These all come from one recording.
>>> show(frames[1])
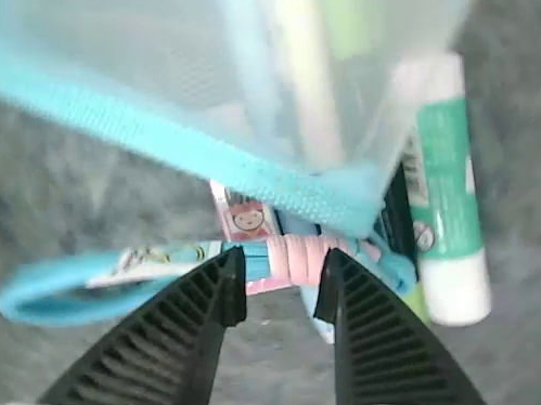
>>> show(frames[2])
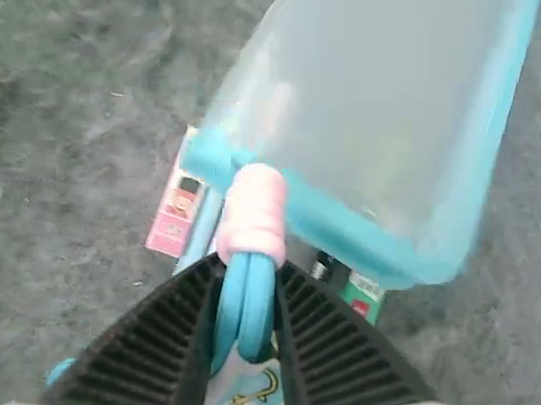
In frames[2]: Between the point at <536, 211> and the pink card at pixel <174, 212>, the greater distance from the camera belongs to the point at <536, 211>.
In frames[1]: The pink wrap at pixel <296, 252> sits 14.6 cm from the camera.
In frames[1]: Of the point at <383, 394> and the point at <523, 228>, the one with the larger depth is the point at <523, 228>.
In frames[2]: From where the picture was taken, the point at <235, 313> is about 11.5 cm away.
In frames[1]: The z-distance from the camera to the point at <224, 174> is 13.7 cm.
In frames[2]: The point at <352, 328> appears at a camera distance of 10.1 cm.
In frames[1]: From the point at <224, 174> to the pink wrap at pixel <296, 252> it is 3.2 cm.
